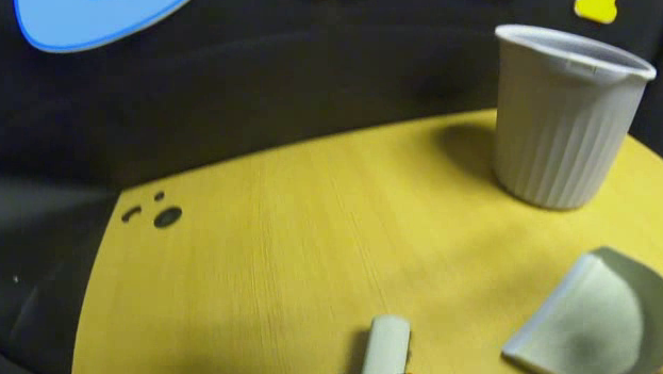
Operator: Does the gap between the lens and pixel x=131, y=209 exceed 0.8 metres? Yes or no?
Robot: No
